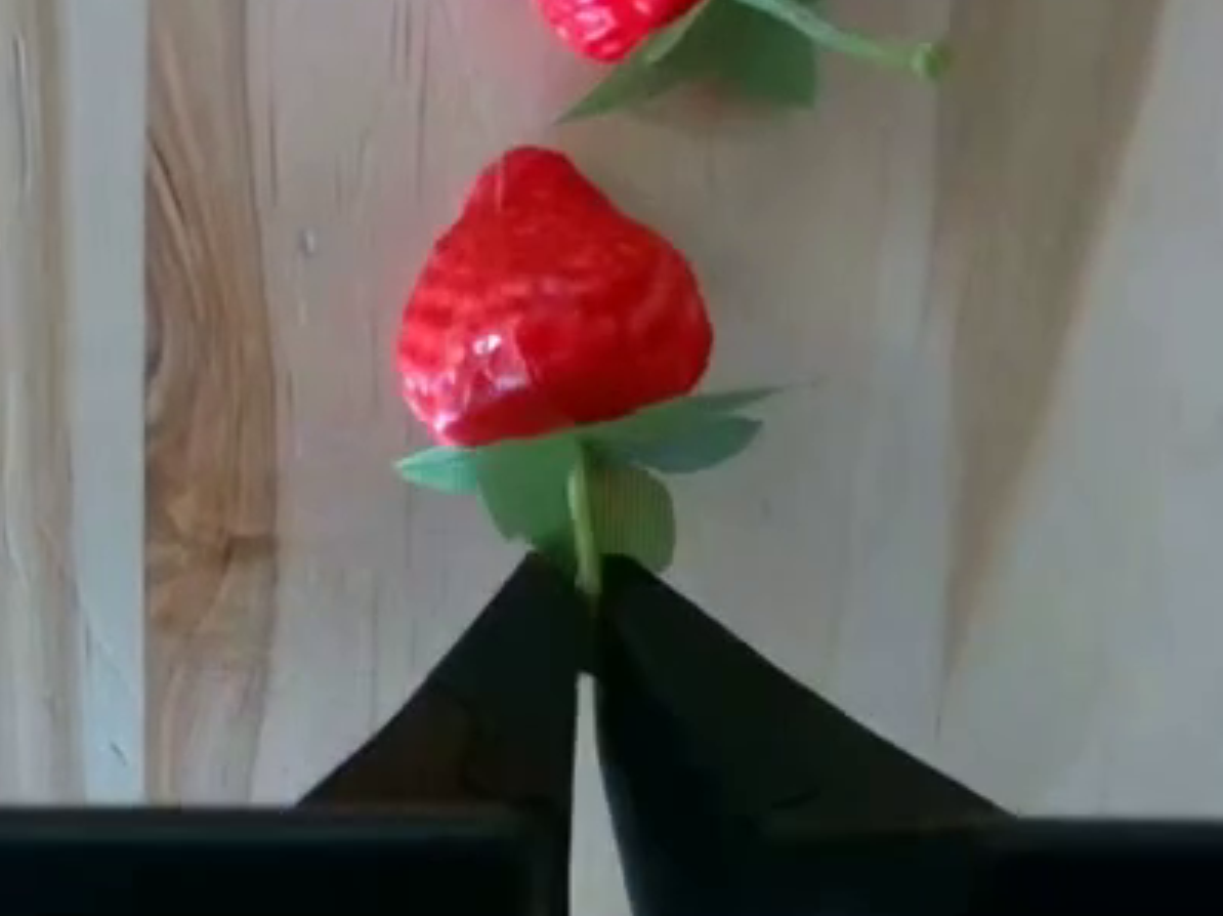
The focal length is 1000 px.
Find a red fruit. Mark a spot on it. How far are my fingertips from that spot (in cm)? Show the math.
Where the fingertips would meet: at (574, 617), depth ≈ 11.0 cm
Red fruit: at (554, 321), depth ≈ 9.8 cm
Forward = object depth - fingertip depth = 9.8 - 11.0 = -1.2 cm
Right of the fingertips ≈ -0.3 cm
Down from the fingertips ≈ -3.1 cm
Distance = √(forward² + right² + down²) = √((-1.2)² + (-0.3)² + (-3.1)²) = 3.3 cm
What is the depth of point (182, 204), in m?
0.111
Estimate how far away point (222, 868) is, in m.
0.034
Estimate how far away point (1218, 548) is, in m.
0.137
